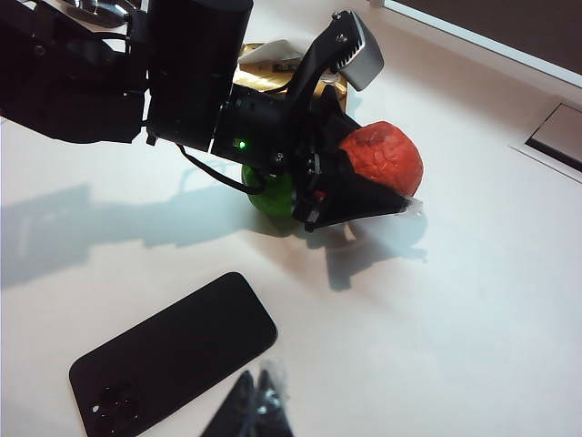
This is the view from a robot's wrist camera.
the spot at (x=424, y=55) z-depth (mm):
580
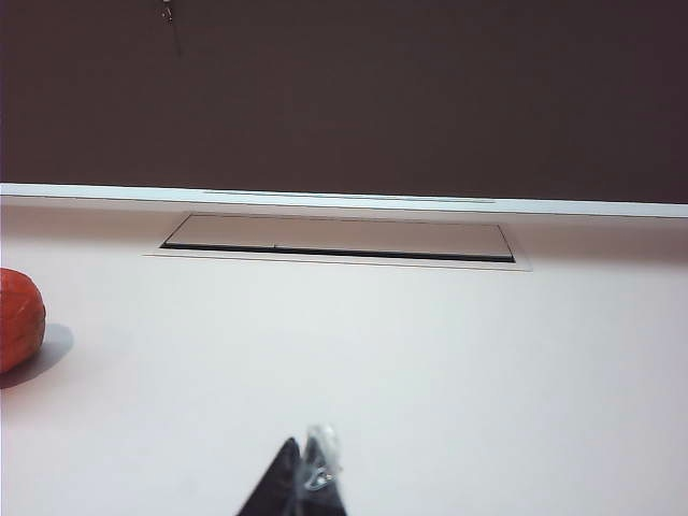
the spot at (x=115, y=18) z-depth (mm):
531
